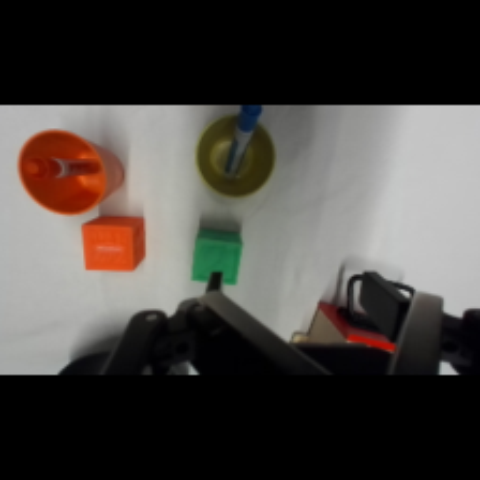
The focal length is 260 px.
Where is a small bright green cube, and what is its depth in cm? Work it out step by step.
Position in the image: (217, 251)
Edges: (193, 253), (238, 259)
Span in the image = sqrt((238 - 193)^2 + (259 - 253)^2) = 45 px
Real span ≈ 5.4 cm
Distance from the camera = focal length * real span / span in the image = 260 * 5.4 / 45 = 31.2 cm
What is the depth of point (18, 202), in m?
0.329
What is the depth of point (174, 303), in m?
0.383
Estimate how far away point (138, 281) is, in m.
0.370
